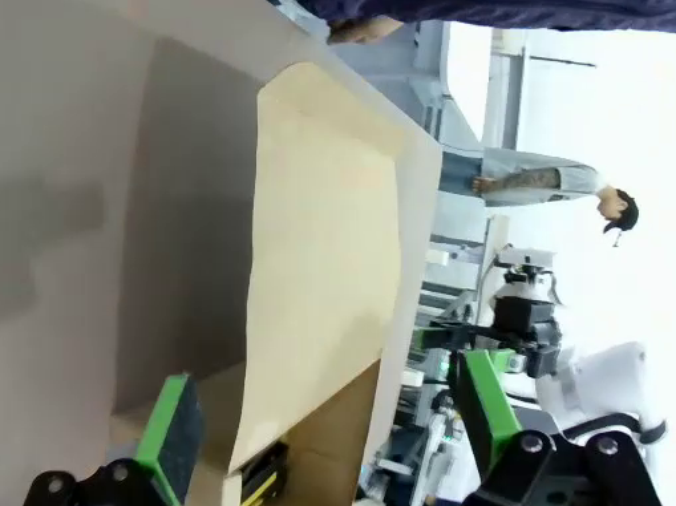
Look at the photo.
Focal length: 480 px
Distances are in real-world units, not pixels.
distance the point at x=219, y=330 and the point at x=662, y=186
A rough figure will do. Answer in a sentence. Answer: The distance separating the point at x=219, y=330 and the point at x=662, y=186 is roughly 4056 mm.
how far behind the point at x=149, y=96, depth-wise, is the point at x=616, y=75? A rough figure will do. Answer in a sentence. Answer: The depth of the point at x=616, y=75 minus the depth of the point at x=149, y=96 comes out to 3117 mm.
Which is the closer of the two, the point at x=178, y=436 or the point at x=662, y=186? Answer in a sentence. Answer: From the camera's viewpoint, the closer of the point at x=178, y=436 and the point at x=662, y=186 is the point at x=178, y=436.
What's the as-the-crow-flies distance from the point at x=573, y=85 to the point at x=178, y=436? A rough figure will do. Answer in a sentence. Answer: The distance from the point at x=573, y=85 to the point at x=178, y=436 is 4201 mm.
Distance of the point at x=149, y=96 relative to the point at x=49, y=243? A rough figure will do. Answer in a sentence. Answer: The estimated distance from the point at x=149, y=96 to the point at x=49, y=243 is 95 mm.
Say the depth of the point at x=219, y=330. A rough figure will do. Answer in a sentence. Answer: The distance from the camera to the point at x=219, y=330 is 335 mm.
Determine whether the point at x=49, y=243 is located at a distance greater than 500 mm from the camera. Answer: no
